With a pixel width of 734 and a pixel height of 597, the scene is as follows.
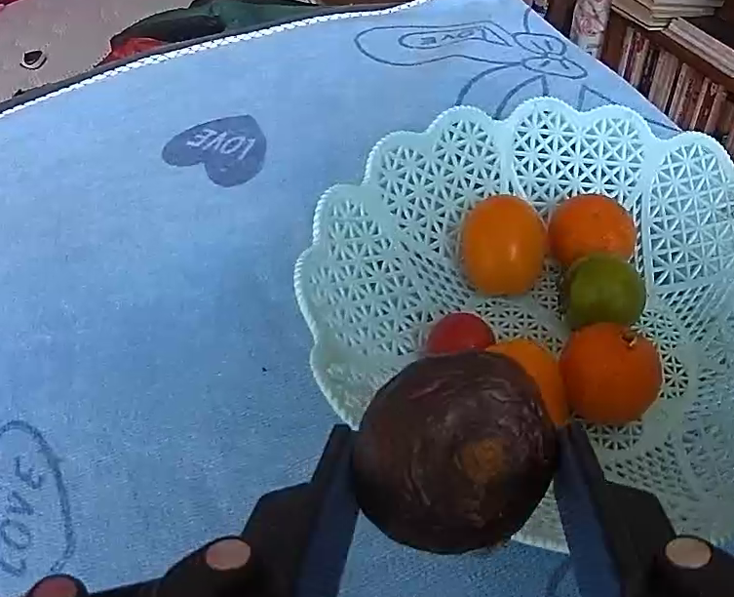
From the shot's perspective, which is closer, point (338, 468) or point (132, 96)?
point (338, 468)

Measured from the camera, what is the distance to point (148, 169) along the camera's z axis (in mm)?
335

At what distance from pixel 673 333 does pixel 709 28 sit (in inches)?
61.37

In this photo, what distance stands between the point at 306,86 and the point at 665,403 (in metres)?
0.298

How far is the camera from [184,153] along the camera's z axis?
0.343m

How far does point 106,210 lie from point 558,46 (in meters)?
0.350

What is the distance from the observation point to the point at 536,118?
27.1cm

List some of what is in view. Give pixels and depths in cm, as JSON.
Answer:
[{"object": "blue towel", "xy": [25, 325], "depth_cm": 26.0}, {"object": "green fruit", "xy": [606, 290], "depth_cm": 21.8}, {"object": "pale green lattice basket", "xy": [716, 218], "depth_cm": 24.5}]

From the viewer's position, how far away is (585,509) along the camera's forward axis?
0.298 ft

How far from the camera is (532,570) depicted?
0.183 meters

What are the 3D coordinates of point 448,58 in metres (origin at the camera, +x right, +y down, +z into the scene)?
(0.054, -0.171, 0.399)

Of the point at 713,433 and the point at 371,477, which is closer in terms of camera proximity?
the point at 371,477

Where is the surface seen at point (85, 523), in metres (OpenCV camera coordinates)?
(-0.110, 0.084, 0.200)

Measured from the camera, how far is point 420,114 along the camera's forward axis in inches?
13.85

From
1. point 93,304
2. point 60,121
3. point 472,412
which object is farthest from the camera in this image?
point 60,121

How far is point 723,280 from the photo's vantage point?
0.237m

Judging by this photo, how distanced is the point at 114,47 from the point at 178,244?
77.9cm

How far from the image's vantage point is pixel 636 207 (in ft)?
0.878
